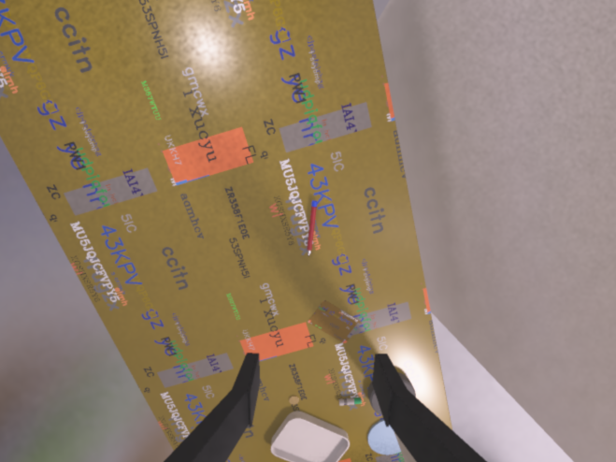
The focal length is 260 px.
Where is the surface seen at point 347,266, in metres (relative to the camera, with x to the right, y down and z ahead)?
(0.067, 0.061, 0.449)

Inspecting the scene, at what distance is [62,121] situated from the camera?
0.368 meters

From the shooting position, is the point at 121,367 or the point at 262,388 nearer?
the point at 262,388

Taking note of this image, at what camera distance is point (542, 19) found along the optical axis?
357mm

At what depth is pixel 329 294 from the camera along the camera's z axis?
18.12 inches

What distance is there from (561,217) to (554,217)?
0.035ft

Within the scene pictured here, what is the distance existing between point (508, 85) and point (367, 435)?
2.333 ft

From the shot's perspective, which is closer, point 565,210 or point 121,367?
point 565,210

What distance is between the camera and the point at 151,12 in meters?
0.343

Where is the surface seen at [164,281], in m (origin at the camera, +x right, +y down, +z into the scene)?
(-0.245, 0.087, 0.436)

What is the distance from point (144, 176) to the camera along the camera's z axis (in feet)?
1.289

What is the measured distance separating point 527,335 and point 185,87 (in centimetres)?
80.2

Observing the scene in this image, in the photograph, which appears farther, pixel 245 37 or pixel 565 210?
pixel 565 210

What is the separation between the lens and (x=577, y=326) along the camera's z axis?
44.1 centimetres

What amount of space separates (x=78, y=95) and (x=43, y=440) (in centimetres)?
181.5

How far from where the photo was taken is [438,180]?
73.0 centimetres

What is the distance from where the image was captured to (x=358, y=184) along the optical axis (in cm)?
41.7
